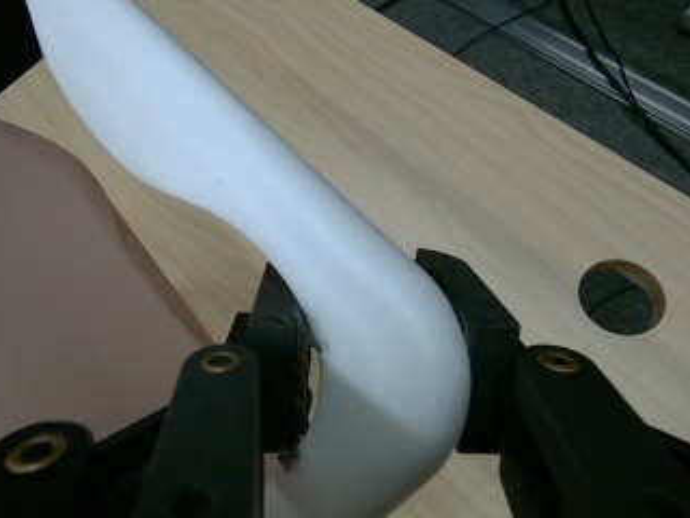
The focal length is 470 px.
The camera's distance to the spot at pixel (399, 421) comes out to 76 mm.
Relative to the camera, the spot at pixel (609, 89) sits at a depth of 1072 mm.
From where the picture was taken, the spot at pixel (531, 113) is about 362 mm away.
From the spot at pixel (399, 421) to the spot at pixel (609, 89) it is 1223 mm.
